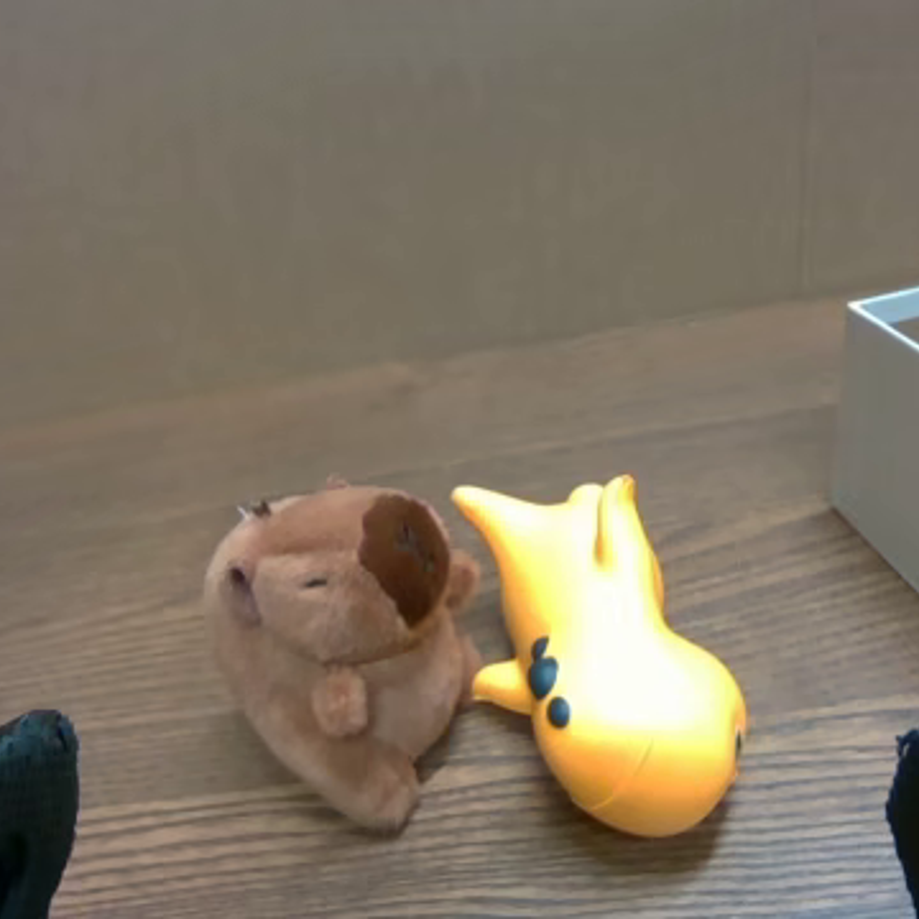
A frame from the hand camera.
sideways alignment to the yellow toy: 3.9 cm right
the brown plush animal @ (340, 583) L/R of the gripper: left
distance from camera to the brown plush animal: 24.5 cm
